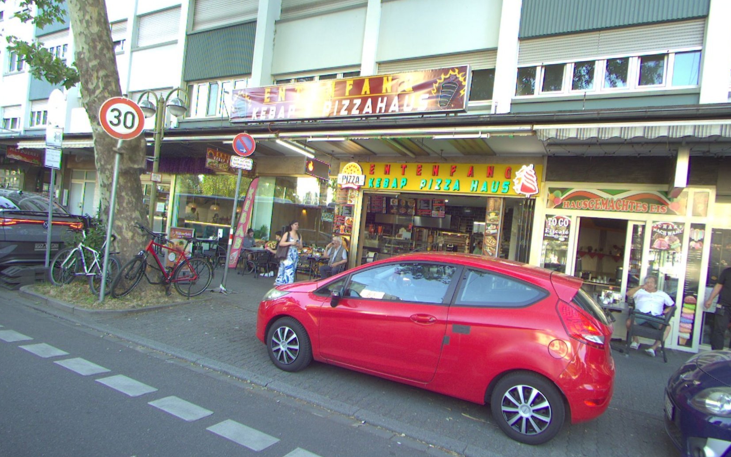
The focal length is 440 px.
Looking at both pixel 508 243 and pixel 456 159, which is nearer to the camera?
pixel 456 159

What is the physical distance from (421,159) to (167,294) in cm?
624

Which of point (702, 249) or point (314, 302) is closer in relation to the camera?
point (314, 302)

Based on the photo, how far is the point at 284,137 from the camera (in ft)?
32.1

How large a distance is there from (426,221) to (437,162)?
5.48 meters

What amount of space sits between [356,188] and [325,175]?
86 centimetres

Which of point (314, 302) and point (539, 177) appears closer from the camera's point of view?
point (314, 302)

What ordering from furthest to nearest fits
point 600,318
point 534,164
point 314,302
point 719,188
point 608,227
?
point 608,227
point 534,164
point 719,188
point 314,302
point 600,318

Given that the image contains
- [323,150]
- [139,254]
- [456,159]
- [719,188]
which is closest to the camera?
[139,254]

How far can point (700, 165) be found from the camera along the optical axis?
786 cm

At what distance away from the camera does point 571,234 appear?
8.74 meters

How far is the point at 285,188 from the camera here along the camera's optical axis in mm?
13551

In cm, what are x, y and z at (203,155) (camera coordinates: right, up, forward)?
(-515, 224, 1389)

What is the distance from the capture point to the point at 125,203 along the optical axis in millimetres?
6948

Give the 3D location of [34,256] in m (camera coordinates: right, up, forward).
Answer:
(-6.15, -0.51, 8.03)

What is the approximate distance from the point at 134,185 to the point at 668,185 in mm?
9202

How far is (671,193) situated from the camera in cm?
786

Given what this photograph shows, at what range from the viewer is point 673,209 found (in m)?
7.97

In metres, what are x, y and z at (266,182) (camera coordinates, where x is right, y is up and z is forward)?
(-3.03, 1.34, 13.36)

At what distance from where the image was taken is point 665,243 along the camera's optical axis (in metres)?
8.01

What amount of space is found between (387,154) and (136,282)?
6.28 meters

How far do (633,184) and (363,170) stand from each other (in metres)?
5.88

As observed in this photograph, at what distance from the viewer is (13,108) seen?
21.6 m
